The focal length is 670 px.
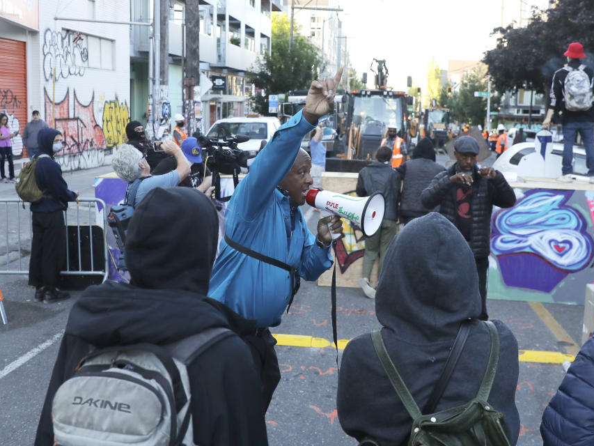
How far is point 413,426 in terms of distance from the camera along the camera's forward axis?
1948mm

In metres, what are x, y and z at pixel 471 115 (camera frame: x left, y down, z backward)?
(-19.90, -12.30, -76.47)

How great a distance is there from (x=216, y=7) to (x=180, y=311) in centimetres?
4050

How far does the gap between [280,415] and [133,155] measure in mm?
2571

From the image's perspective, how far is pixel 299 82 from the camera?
144 feet

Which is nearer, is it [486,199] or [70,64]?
[486,199]

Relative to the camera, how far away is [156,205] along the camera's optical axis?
71.2 inches

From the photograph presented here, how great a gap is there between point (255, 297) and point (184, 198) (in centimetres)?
116

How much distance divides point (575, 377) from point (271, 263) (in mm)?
1326

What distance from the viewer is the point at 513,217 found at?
26.2 ft

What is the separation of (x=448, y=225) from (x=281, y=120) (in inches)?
1175

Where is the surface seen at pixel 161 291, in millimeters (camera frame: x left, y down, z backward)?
(356, 181, -1767)

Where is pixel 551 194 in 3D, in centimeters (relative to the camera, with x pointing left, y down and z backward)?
(-300, -33, -790)

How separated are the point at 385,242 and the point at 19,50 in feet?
49.2

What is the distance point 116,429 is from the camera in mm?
1568

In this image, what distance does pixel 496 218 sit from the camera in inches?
314

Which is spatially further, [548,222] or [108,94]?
[108,94]

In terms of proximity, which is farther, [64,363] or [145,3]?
[145,3]

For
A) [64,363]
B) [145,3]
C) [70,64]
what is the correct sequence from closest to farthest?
[64,363]
[70,64]
[145,3]

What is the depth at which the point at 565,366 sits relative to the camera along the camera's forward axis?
542 cm

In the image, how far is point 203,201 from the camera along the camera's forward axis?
6.22 ft

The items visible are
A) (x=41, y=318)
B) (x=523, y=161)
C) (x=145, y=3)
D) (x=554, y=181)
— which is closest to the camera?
(x=41, y=318)

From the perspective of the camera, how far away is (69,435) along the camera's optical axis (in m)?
1.60
